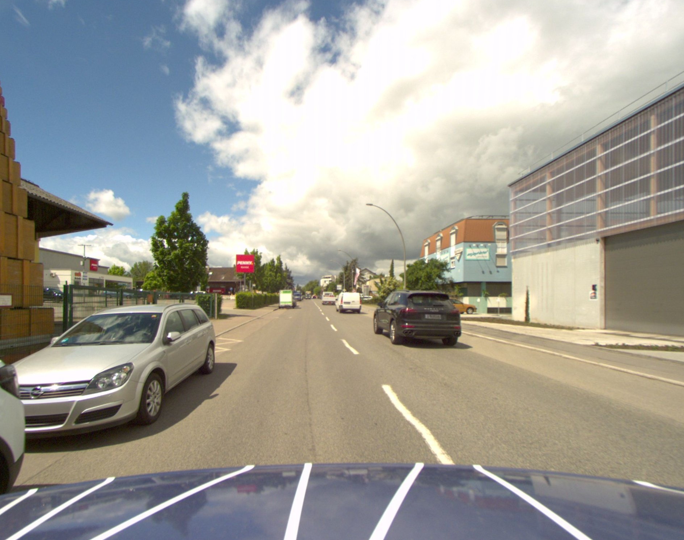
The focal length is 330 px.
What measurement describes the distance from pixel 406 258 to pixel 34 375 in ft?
94.9

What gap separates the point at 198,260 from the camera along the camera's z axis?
2285cm

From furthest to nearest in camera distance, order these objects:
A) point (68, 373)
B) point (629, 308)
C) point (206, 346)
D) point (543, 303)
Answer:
1. point (543, 303)
2. point (629, 308)
3. point (206, 346)
4. point (68, 373)

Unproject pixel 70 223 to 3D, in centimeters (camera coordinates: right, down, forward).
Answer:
(-1407, -240, 1587)

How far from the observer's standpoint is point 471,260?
138 ft

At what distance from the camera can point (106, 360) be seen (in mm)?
3761

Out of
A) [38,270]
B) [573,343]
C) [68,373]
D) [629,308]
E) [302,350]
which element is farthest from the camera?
[629,308]

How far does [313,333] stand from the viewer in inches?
569

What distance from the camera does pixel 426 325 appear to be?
869 centimetres

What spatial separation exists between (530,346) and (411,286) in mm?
38841

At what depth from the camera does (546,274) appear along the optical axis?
28085mm

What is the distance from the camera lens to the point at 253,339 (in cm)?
1275

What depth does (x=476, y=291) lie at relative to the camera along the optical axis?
4502 centimetres

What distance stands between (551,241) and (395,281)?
1332 inches

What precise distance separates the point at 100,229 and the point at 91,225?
514 millimetres

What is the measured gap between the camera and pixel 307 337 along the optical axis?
13030mm

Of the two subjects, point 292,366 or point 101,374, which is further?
point 292,366

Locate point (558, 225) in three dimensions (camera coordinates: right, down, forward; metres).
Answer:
(16.01, -3.22, 27.04)

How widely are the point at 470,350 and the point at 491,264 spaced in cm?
3609

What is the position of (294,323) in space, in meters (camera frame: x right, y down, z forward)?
(-3.00, 3.29, 19.52)

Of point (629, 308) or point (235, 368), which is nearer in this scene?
point (235, 368)

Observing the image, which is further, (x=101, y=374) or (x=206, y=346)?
(x=206, y=346)

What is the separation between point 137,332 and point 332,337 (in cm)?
752
